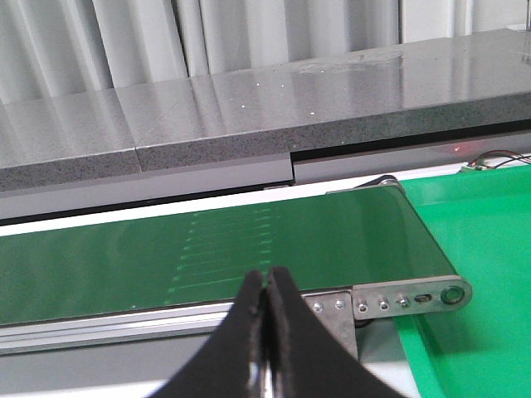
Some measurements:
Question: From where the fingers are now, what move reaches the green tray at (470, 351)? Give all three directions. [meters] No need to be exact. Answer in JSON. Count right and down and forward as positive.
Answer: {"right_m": 0.15, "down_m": 0.15, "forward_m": 0.15}

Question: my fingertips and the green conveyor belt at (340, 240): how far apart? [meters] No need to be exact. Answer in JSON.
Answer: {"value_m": 0.24}

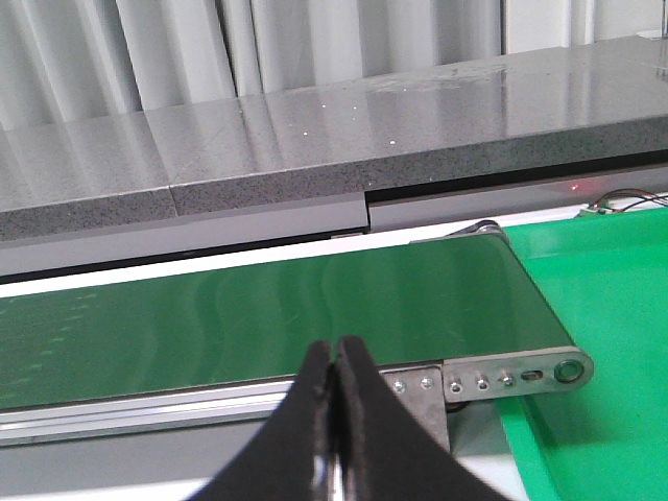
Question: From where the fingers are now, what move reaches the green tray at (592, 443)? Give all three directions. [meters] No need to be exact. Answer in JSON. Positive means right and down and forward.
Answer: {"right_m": 0.15, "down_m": 0.15, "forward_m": 0.15}

